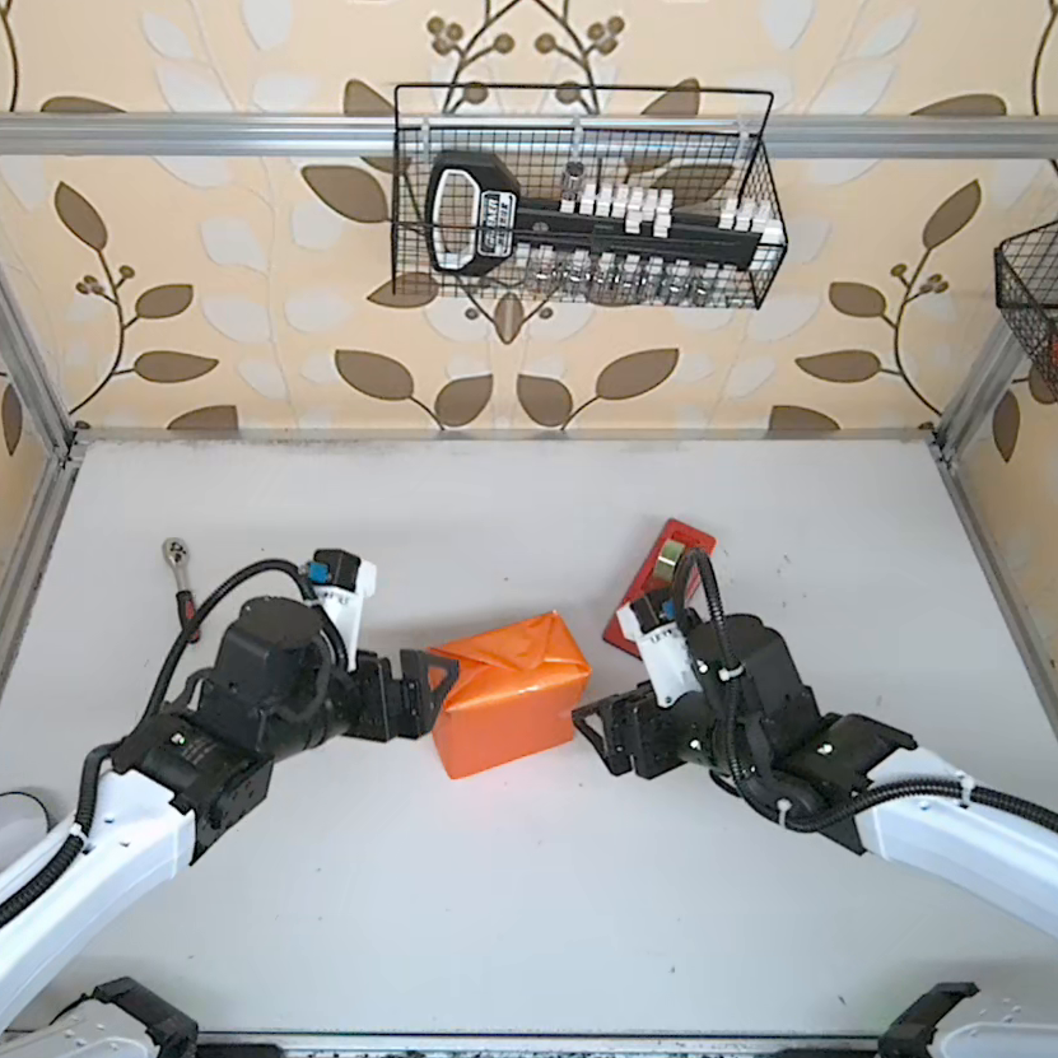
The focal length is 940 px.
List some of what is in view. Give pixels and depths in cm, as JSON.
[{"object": "black socket set holder", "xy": [475, 214], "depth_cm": 85.2}]
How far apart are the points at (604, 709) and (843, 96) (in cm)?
64.4
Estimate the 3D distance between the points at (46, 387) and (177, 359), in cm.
18.0
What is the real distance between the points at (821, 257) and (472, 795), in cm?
70.5
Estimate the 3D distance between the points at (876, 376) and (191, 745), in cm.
98.6
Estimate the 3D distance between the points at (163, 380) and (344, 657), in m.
0.657
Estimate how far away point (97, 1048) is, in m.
0.606
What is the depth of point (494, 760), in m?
0.936
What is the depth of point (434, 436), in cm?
126.5
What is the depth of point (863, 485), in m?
1.185
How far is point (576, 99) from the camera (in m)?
0.921
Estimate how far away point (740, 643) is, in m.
0.660
